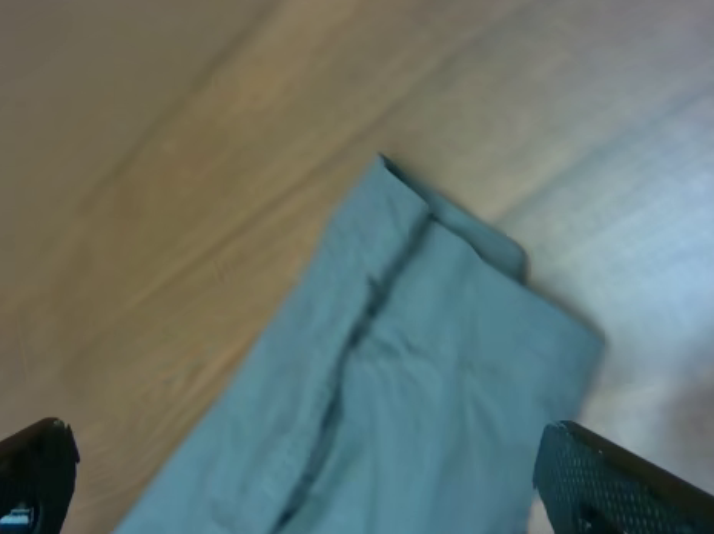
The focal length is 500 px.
Is the cloth @ <363, 442> still farther away than 3 inches along the line the tool tip is pointing? Reply YES or NO.
Answer:
YES
Figure out whether the cloth @ <363, 442> lies left or right of the hand. Tell me briefly.
Answer:
Right, as far as I can tell.
